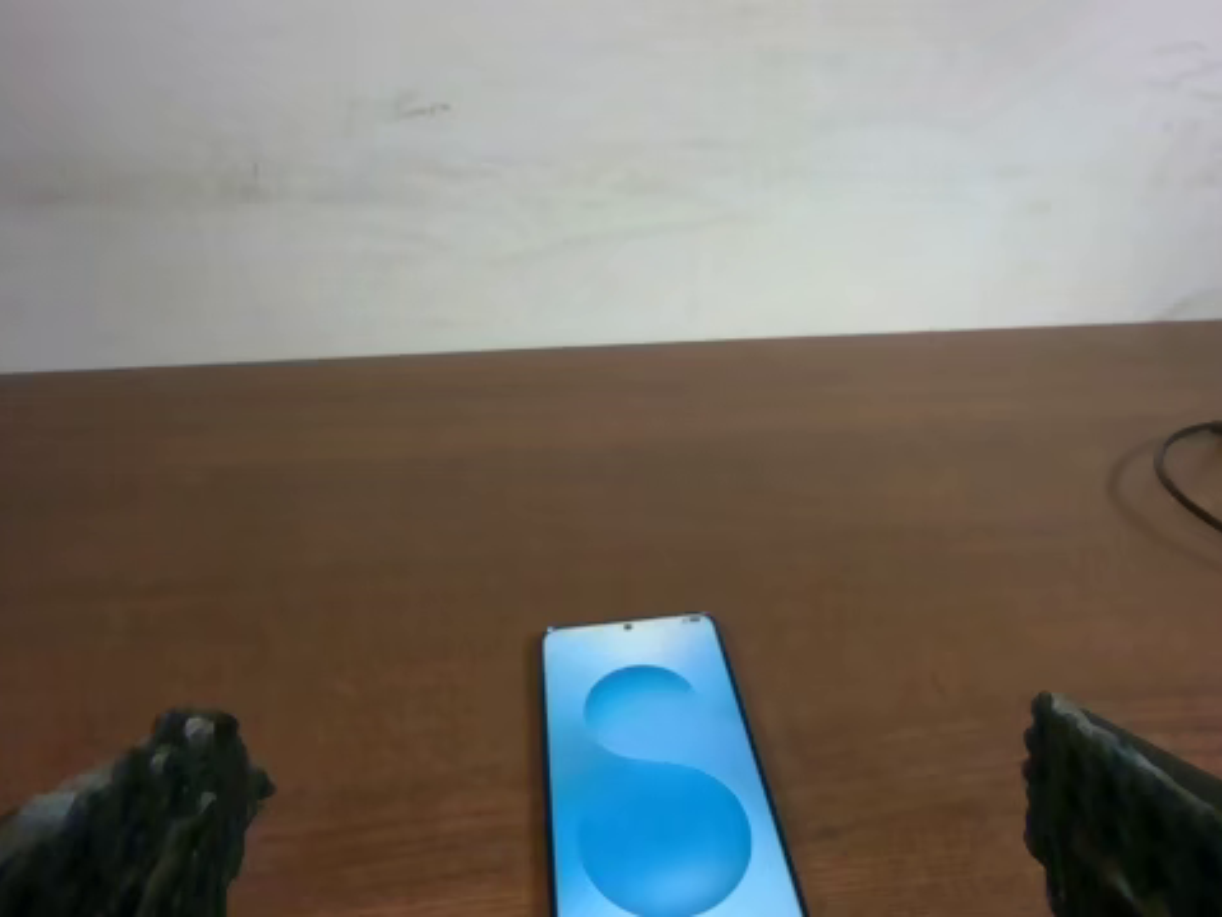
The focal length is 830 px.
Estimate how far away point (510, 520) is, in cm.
43.6
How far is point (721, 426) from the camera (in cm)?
52.6
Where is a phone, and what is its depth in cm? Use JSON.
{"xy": [663, 826], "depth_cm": 27.2}
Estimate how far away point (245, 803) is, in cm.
9.8
